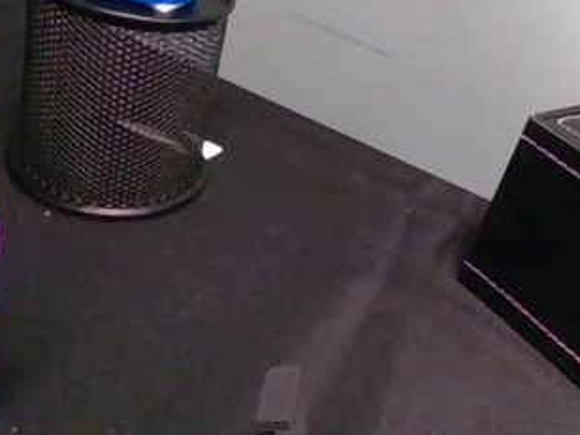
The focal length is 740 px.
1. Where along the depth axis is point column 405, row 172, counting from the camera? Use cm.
It's about 43.6 centimeters away.
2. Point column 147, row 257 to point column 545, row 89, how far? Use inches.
I get 17.6 inches.
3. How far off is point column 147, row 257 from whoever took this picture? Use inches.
12.9 inches, roughly.
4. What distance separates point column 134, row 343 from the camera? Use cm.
Its depth is about 28.8 centimeters.
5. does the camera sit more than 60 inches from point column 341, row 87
No
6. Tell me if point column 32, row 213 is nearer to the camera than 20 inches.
Yes
